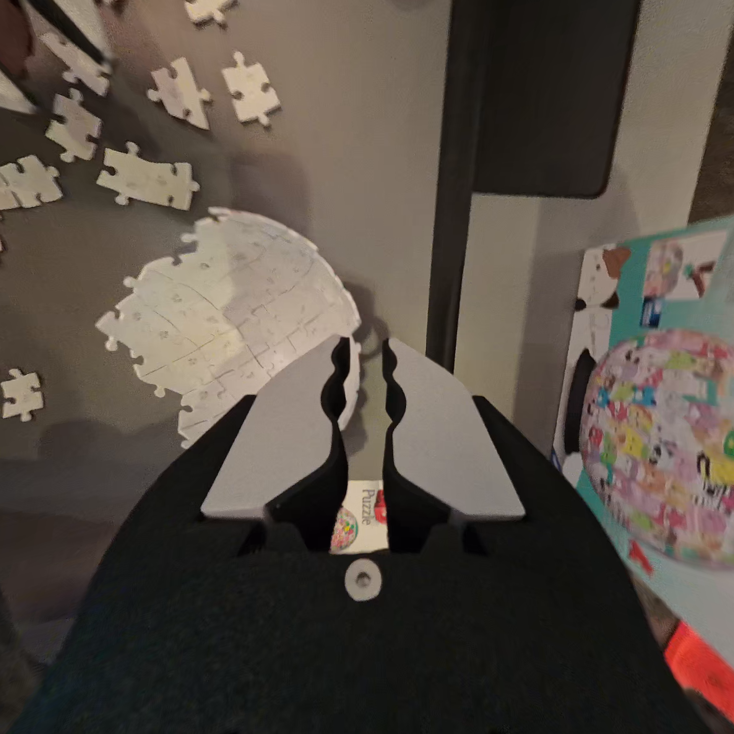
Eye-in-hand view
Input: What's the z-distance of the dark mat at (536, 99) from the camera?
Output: approx. 8 inches
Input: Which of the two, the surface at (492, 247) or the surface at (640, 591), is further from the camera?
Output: the surface at (640, 591)
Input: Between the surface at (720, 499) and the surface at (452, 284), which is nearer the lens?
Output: the surface at (720, 499)
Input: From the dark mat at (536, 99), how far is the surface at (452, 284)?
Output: approx. 5 inches
